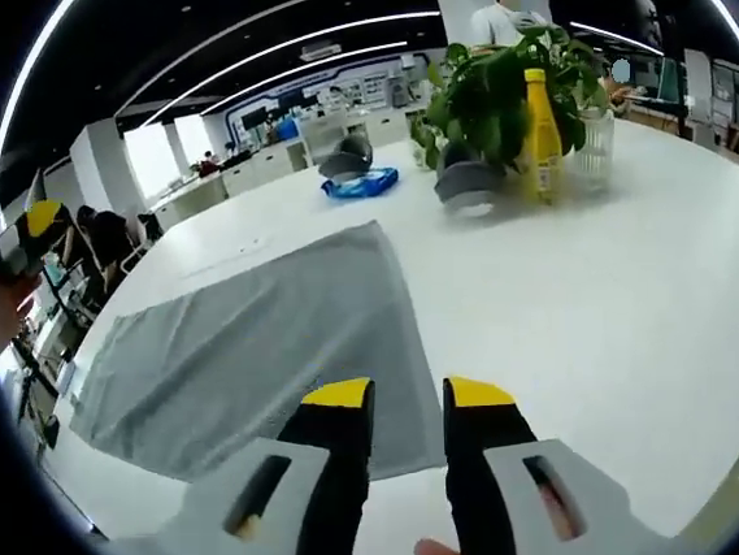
Distance between the surface at <478, 446> and the surface at <182, 130> please
a: 1211.2 inches
b: 282.4 inches
c: 136.3 inches
d: 584.8 inches
b: 282.4 inches
Distance of the surface at <270, 329> from the lens?
a: 7.5 inches
b: 4.8 inches
c: 18.5 inches
d: 11.8 inches
d: 11.8 inches
Not the pixel distance, the real one: how far is the surface at <194, 142> from the surface at <298, 394>?
a: 621.6 inches
b: 278.7 inches
c: 186.6 inches
d: 416.3 inches
b: 278.7 inches
Need to know the nearer one: the surface at <194, 142> or the surface at <301, 243>.
a: the surface at <194, 142>
b: the surface at <301, 243>
b: the surface at <301, 243>
Please report the distance between the lens and the surface at <298, 394>.
a: 8.8 inches
b: 5.7 inches
c: 3.7 inches
d: 2.4 inches
a: 8.8 inches
I'm checking: the surface at <530, 164> further than 7 inches from the camera?
a: Yes
b: No
a: Yes
Can you estimate how far the surface at <270, 329> is from the surface at <301, 243>?
a: 7.7 inches
b: 3.5 inches
a: 7.7 inches
What distance is the surface at <478, 446> from the camera at?
a: 2.5 inches
b: 3.6 inches
a: 2.5 inches
